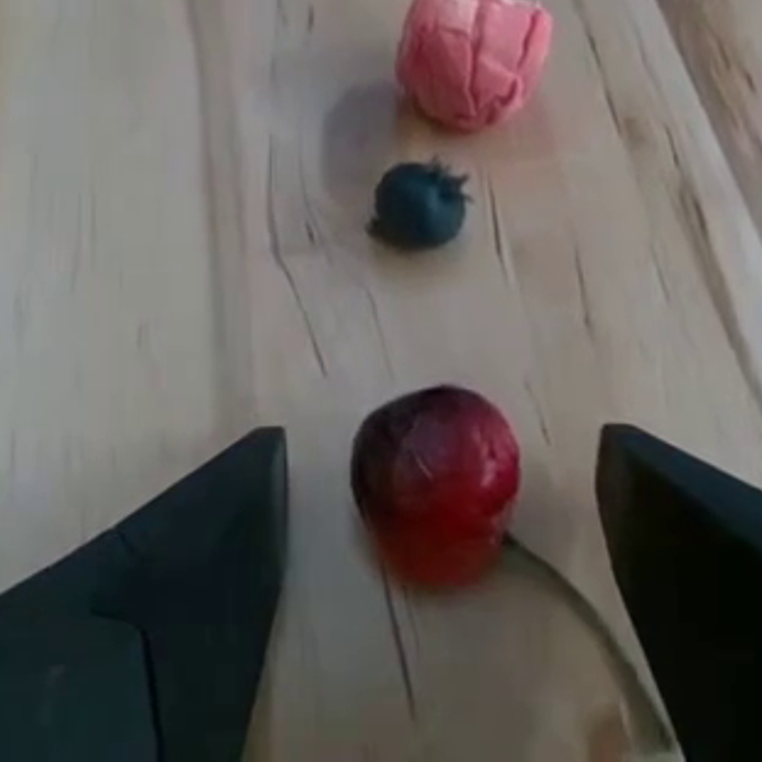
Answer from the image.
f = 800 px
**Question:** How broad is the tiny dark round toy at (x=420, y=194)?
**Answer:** Probably around 1.5 centimeters.

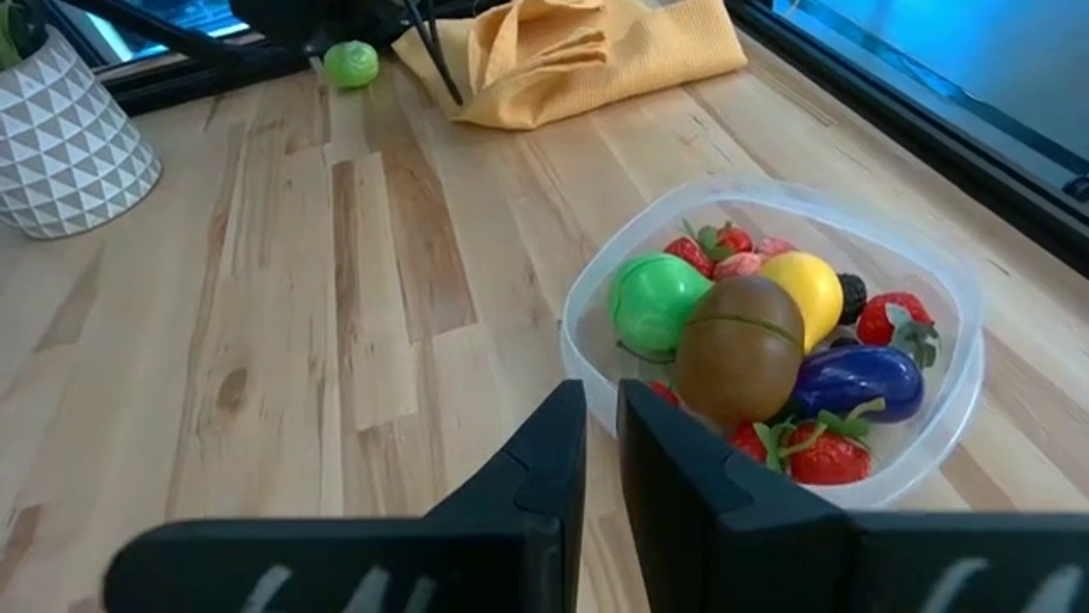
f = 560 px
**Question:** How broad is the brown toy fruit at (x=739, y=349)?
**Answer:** Probably around 4.8 centimeters.

